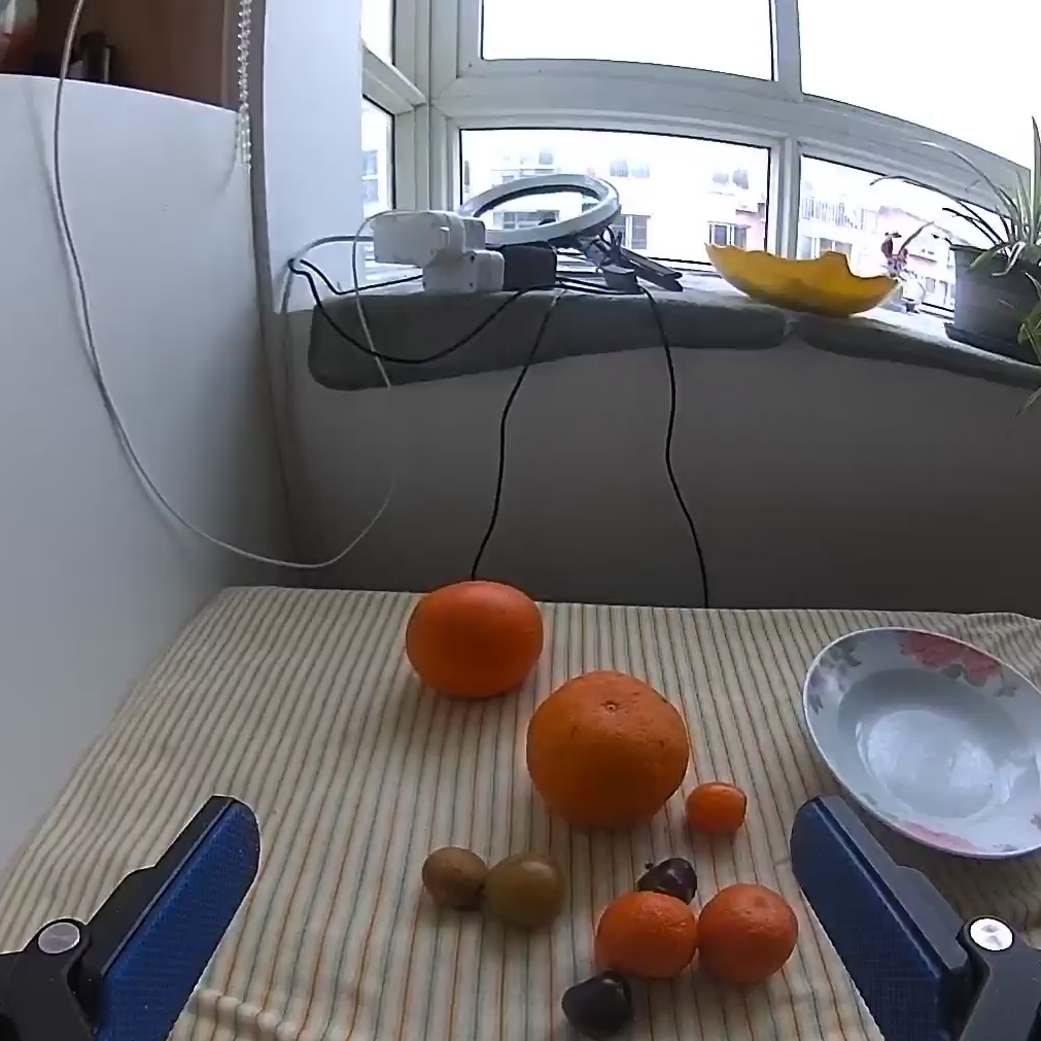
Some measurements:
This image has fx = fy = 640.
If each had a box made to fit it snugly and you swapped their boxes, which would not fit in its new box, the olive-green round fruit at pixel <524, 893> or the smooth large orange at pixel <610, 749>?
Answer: The smooth large orange.
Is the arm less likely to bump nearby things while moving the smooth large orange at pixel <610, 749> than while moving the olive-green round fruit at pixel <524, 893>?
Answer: No.
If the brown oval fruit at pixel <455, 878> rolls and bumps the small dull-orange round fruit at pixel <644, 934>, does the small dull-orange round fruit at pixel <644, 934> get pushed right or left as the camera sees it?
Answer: Right.
